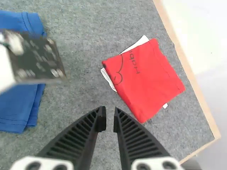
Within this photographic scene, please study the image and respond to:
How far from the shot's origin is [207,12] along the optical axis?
0.453 m

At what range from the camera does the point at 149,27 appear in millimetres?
475

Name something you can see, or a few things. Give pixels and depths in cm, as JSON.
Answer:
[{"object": "folded red shirt", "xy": [145, 78], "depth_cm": 35.2}]

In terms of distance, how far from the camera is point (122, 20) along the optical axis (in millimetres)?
432

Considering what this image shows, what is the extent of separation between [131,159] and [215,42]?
0.484m

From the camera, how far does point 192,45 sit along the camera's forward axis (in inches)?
19.78

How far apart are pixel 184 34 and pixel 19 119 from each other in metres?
0.504

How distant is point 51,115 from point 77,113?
4.3 centimetres

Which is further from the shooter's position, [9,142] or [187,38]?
[187,38]

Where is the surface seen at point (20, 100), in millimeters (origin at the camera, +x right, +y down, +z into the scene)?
(-152, 25, 252)

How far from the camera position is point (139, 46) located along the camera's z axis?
1.236 feet

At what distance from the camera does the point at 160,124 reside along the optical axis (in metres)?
0.367

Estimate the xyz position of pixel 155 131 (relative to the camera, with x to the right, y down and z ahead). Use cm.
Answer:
(8.5, 10.2, 35.4)

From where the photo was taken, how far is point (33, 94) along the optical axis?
0.264 meters

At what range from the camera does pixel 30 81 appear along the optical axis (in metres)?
0.114

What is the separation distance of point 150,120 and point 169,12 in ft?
1.275

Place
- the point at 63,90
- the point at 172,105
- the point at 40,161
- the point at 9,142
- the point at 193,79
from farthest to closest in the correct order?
the point at 193,79 > the point at 172,105 > the point at 63,90 > the point at 9,142 > the point at 40,161

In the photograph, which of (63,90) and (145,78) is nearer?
(63,90)
